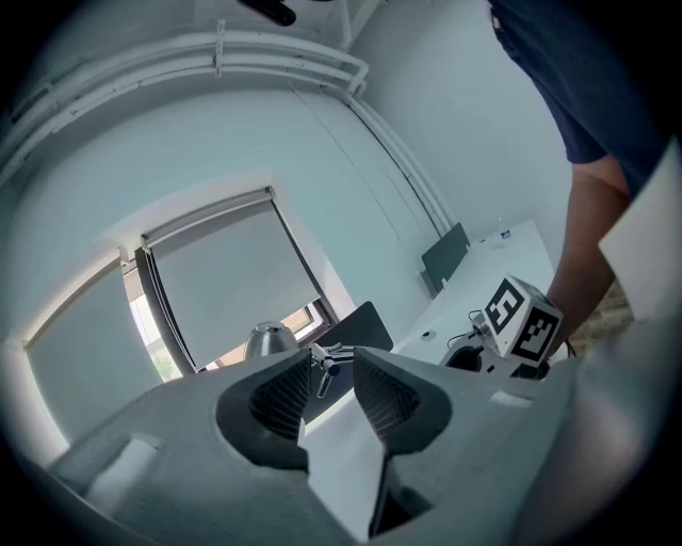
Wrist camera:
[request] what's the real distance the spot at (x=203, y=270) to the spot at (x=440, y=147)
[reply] about 76.9 inches
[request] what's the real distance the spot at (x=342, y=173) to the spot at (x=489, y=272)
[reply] about 40.7 inches
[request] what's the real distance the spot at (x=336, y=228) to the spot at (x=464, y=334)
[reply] about 27.6 inches
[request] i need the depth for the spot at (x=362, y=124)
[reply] about 48.7 inches
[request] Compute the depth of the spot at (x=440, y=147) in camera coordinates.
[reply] about 42.7 inches
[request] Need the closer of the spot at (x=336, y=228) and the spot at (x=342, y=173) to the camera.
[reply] the spot at (x=336, y=228)
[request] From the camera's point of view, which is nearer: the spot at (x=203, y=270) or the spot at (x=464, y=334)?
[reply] the spot at (x=464, y=334)
